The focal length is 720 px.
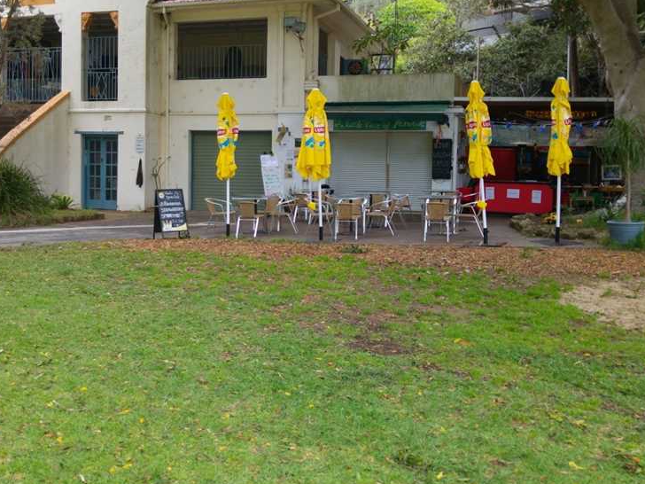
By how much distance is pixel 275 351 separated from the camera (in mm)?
5799

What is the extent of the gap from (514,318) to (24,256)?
7.01m

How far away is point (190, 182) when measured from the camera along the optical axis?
1969cm

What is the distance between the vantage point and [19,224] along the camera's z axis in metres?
14.8

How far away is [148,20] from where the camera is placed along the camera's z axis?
745 inches

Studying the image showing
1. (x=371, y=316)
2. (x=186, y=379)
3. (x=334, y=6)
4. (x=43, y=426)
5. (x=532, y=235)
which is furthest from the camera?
(x=334, y=6)

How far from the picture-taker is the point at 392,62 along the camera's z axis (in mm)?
22116

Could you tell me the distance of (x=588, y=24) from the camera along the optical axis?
18.6 meters

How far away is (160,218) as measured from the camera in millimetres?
12231

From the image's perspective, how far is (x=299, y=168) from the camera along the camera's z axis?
12.5m

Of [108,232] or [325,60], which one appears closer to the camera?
[108,232]

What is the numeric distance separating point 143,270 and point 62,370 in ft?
13.0

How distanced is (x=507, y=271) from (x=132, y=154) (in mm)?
12644

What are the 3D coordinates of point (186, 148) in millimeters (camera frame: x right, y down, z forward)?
(-3744, -2573, 19561)

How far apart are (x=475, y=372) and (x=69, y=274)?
18.1 ft

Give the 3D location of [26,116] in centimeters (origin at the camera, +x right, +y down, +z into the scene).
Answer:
(-817, -346, 1943)

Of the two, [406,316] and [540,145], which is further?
[540,145]

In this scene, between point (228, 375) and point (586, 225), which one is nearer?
point (228, 375)

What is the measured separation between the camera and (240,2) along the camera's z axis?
1807 centimetres

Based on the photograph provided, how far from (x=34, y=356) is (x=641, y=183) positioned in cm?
1197

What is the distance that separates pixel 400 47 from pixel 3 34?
35.6 ft

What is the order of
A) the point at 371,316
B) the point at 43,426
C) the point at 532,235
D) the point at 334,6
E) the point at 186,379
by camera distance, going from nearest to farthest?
the point at 43,426
the point at 186,379
the point at 371,316
the point at 532,235
the point at 334,6

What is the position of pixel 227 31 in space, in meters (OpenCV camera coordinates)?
(-2.70, -5.96, 20.09)
